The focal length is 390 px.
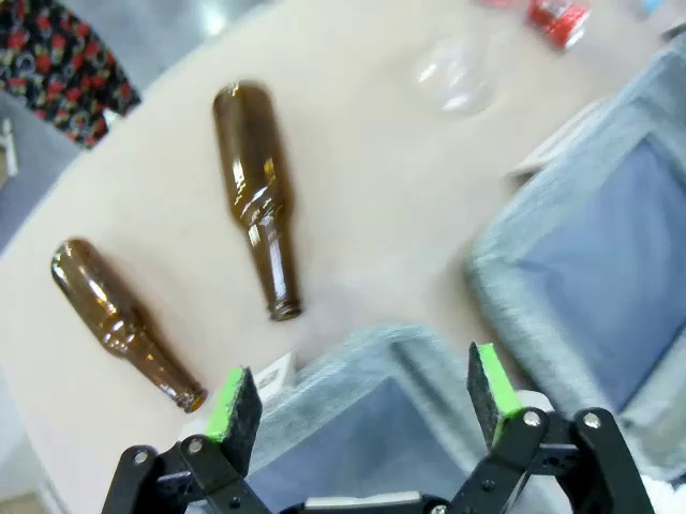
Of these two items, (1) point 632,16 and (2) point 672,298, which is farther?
(1) point 632,16

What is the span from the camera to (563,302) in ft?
0.905

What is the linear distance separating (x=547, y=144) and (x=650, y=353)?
21.1 centimetres

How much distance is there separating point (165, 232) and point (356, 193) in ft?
0.576

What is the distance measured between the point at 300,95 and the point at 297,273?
167 millimetres

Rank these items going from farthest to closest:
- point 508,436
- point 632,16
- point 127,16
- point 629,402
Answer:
point 127,16, point 632,16, point 629,402, point 508,436

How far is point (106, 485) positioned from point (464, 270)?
0.397 metres

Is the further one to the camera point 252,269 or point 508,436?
point 252,269

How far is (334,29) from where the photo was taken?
348 mm

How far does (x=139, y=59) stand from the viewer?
1.354 m

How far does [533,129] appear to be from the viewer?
1.016ft

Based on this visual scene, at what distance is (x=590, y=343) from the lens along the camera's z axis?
0.877 feet

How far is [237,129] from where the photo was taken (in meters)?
0.280

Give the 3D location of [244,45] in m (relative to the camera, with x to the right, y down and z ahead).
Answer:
(-0.104, -0.230, 0.356)

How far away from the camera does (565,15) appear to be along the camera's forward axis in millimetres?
281

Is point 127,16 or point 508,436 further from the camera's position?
point 127,16

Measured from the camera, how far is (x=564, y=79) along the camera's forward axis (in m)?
0.314

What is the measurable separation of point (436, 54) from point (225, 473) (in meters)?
0.376

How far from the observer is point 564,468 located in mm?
85

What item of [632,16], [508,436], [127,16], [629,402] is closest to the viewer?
[508,436]

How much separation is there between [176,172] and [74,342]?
0.201m

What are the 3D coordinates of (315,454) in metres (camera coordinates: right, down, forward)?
(-0.021, 0.149, 0.277)

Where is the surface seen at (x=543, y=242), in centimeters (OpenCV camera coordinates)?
(16.3, -1.7, 28.6)
